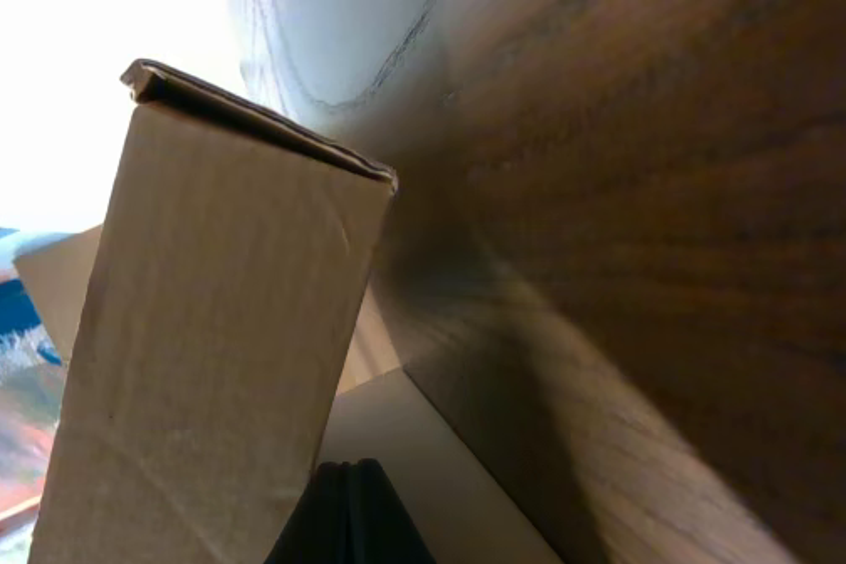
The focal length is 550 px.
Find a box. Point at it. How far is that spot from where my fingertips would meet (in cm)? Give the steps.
Where the fingertips would meet: at (349, 499), depth ≈ 9.5 cm
Box: at (249, 203), depth ≈ 7.3 cm
Ahead = object depth - fingertip depth = 7.3 - 9.5 = -2.2 cm
Right of the fingertips ≈ -1.3 cm
Down from the fingertips ≈ -4.8 cm
Total distance = √(ahead² + right² + down²) = √((-2.2)² + (-1.3)² + (-4.8)²) = 5.4 cm
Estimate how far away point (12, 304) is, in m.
0.988
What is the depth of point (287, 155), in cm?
7.2
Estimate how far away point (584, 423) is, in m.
0.087
